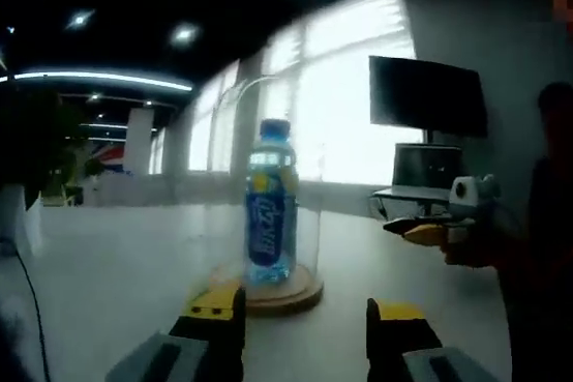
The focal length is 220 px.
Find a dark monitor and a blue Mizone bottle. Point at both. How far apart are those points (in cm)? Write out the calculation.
Dark monitor: at (415, 93), depth: about 87.8 cm
Blue Mizone bottle: at (272, 181), depth: about 25.3 cm
Offset in the image plane: about 72.8 cm
Depth offset = 87.8 - 25.3 = 62.5 cm
Straight-line distance = sqrt(offset in the image plane^2 + depth offset^2) = sqrt(72.8^2 + 62.5^2) = 95.9 cm
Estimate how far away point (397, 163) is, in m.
1.067
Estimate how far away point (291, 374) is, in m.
0.129
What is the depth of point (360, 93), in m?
1.489
